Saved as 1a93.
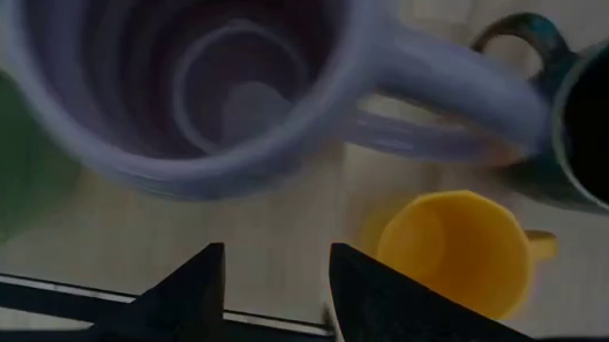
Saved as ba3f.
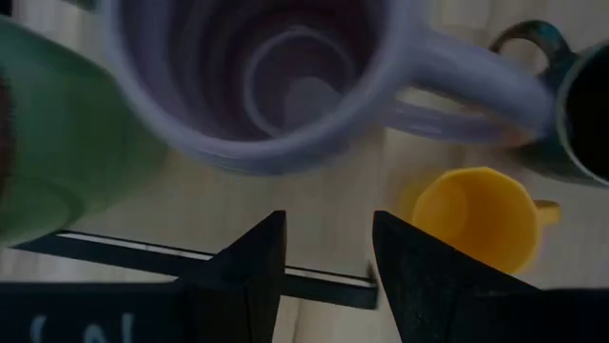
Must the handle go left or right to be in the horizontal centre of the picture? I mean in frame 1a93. left
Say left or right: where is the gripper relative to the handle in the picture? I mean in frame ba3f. left
